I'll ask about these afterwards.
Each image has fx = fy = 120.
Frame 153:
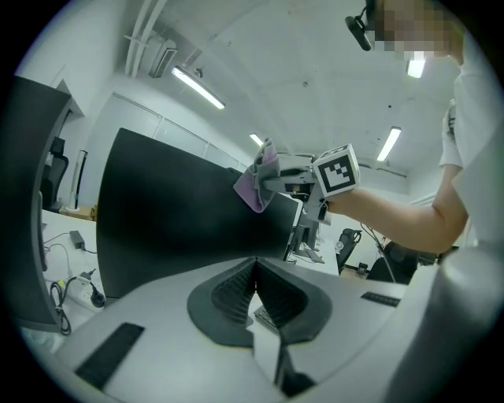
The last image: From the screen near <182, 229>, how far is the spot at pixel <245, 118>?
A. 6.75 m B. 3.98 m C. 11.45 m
B. 3.98 m

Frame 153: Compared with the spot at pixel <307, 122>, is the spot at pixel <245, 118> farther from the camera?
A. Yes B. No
A. Yes

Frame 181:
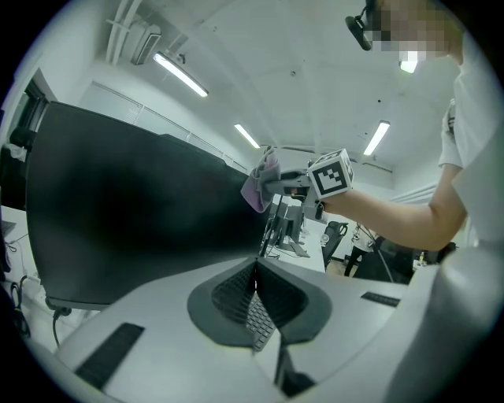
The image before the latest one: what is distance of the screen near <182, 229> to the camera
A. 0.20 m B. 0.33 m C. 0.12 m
A. 0.20 m

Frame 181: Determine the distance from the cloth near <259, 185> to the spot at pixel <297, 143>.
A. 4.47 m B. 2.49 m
A. 4.47 m

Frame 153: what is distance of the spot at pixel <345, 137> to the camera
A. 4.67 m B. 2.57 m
B. 2.57 m

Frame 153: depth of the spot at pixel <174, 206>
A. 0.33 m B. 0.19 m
B. 0.19 m

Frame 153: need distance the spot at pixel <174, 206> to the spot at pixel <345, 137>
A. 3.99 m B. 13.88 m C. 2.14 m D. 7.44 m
A. 3.99 m

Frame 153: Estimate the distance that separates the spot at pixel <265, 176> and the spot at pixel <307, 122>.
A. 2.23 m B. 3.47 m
B. 3.47 m

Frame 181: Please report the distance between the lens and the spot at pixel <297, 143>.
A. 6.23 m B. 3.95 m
B. 3.95 m

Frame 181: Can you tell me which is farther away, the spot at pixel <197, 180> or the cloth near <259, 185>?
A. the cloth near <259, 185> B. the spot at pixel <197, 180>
A. the cloth near <259, 185>

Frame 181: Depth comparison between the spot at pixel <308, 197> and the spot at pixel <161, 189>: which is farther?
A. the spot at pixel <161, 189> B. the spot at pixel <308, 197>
B. the spot at pixel <308, 197>

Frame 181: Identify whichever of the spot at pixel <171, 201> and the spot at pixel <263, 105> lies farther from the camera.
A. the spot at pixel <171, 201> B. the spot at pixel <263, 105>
B. the spot at pixel <263, 105>

